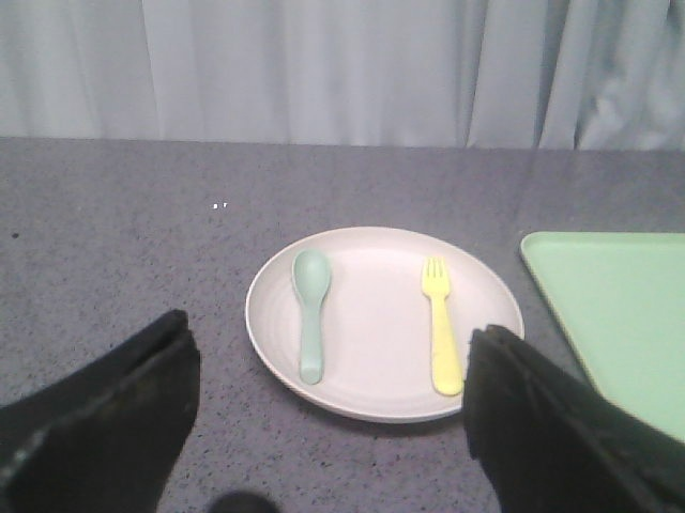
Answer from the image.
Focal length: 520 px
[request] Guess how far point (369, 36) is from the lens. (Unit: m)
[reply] 0.686 m
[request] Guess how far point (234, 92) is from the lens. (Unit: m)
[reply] 0.714 m
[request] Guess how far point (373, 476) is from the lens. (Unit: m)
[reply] 0.337 m
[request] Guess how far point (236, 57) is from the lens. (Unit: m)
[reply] 0.688 m
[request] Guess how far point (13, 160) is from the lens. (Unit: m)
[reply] 0.677 m
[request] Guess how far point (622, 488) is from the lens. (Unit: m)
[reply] 0.066 m
